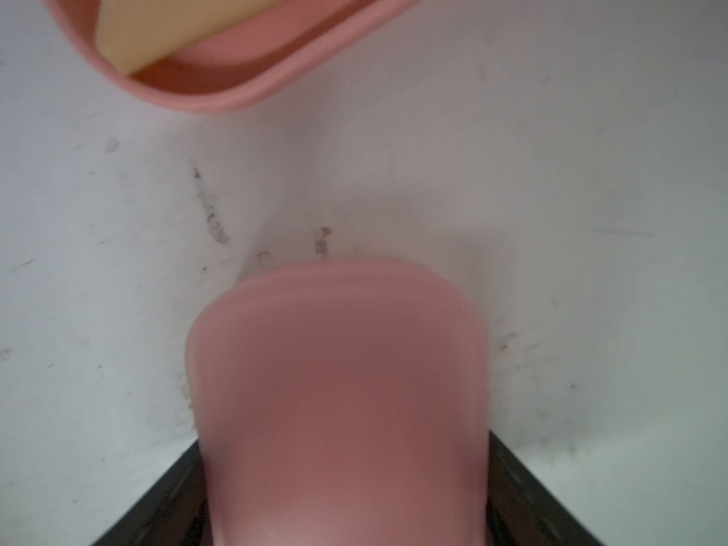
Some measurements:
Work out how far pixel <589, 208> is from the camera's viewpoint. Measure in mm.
Its depth is about 86 millimetres.
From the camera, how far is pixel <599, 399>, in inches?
Its depth is about 3.8 inches.
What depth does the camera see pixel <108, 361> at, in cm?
Somewhere near 9.3 centimetres.
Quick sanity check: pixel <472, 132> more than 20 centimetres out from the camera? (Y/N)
N
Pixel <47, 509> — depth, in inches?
The depth is 4.0 inches.
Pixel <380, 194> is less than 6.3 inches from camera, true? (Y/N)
Y
